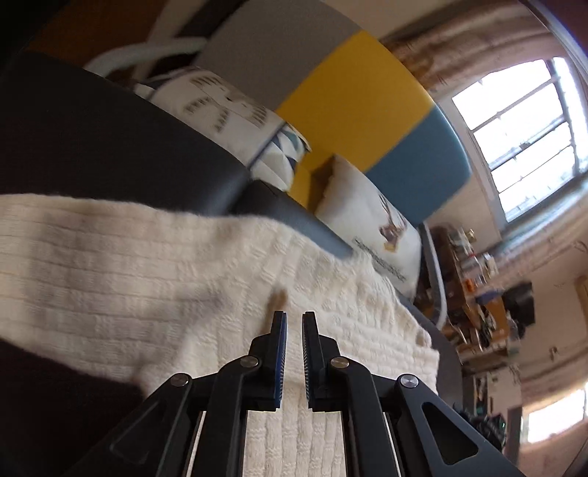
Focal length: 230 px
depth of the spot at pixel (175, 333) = 0.13 meters
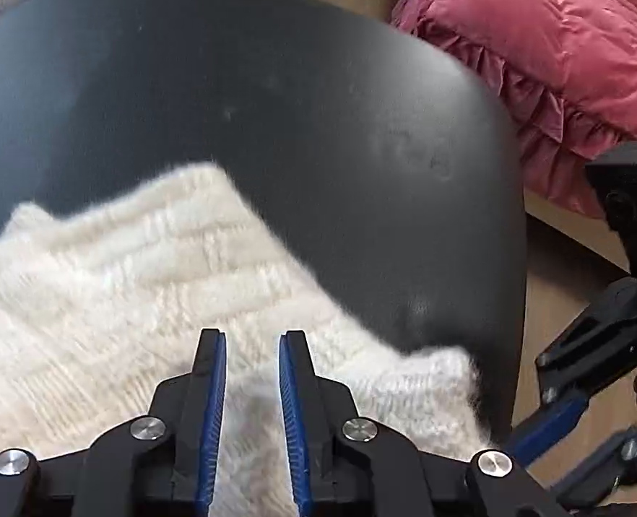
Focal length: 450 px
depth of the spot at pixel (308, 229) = 0.28 meters
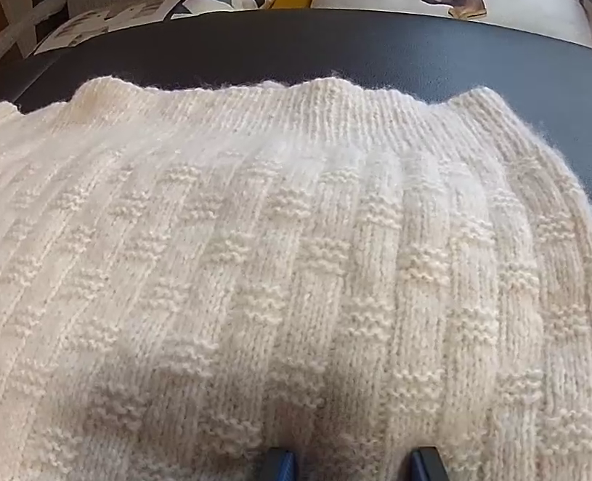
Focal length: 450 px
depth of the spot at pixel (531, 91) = 0.28 meters
